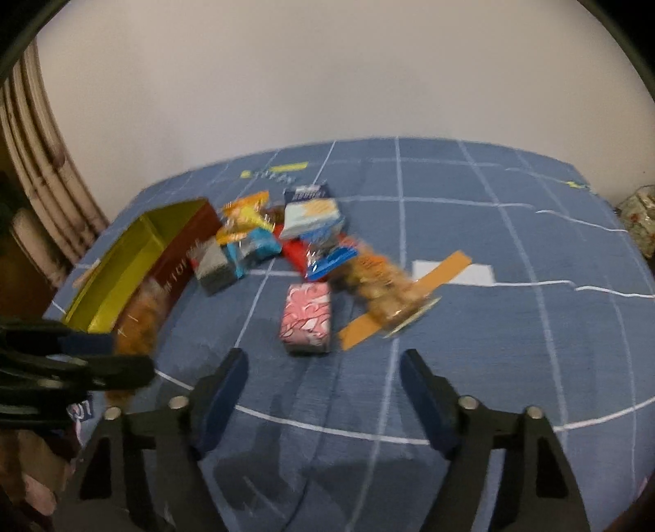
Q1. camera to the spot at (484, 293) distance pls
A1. 17.5 centimetres

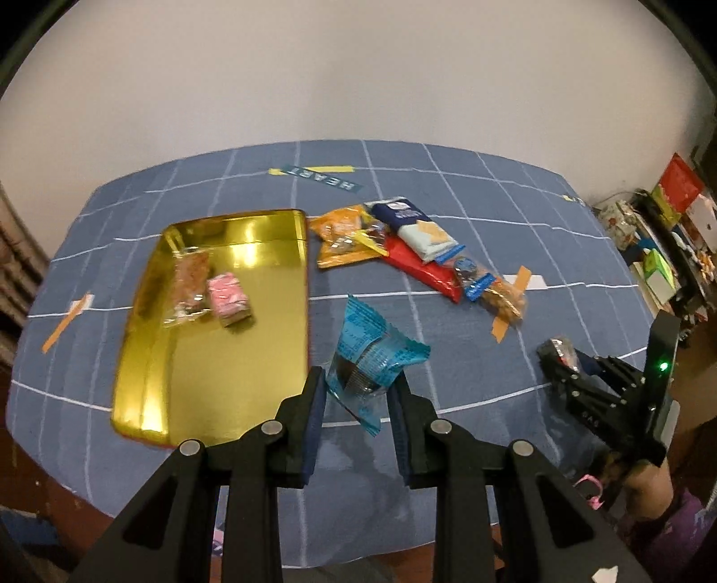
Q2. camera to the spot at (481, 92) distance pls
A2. 38.6 centimetres

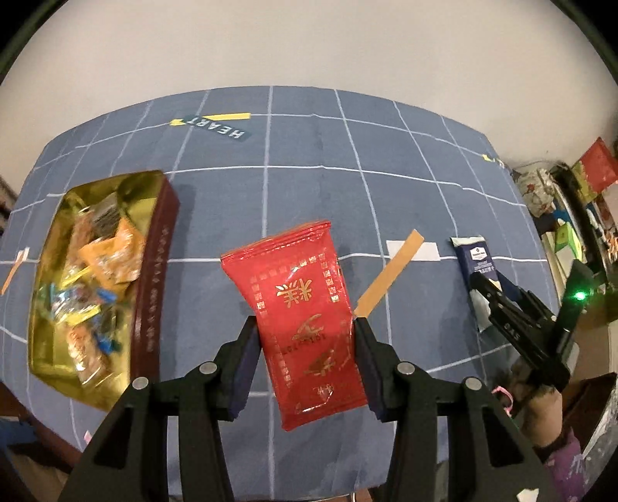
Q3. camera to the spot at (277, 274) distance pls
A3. 11.2 centimetres

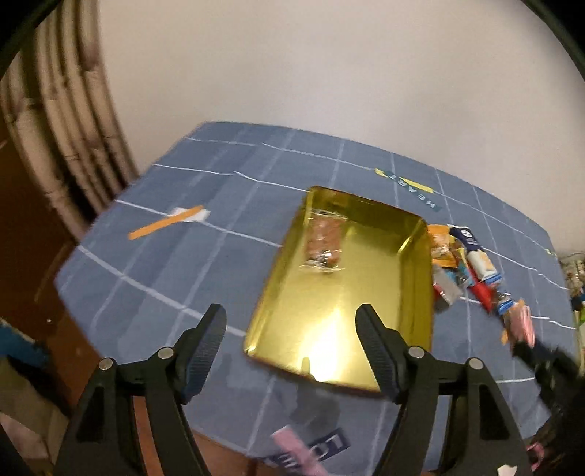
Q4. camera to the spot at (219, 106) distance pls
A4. 52.4 centimetres

